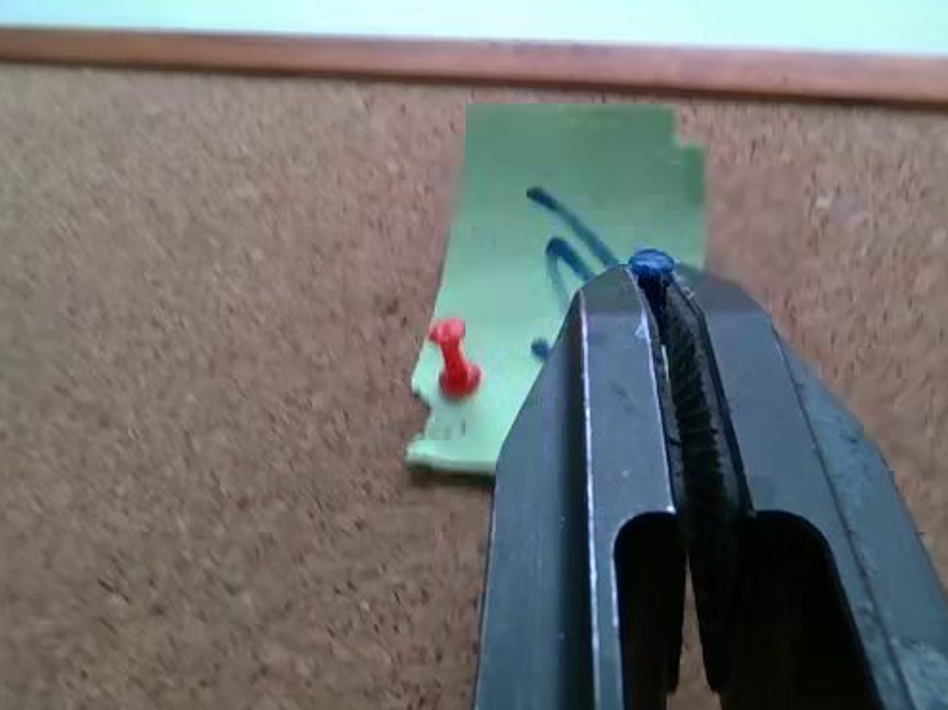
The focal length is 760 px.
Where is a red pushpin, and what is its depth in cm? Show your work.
Position in the image: (462, 376)
Opposite edges: (441, 320), (466, 394)
Span in the image = sqrt((466 - 441)^2 + (394 - 320)^2) = 78 px
Actual span: about 1.4 cm
Distance from the camera = focal length * actual span / span in the image = 760 * 1.4 / 78 = 13.6 cm
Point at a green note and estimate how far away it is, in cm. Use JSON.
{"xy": [550, 171], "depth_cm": 16.5}
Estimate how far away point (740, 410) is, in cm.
6.6
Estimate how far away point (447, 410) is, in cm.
12.9
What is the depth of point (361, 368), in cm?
13.8
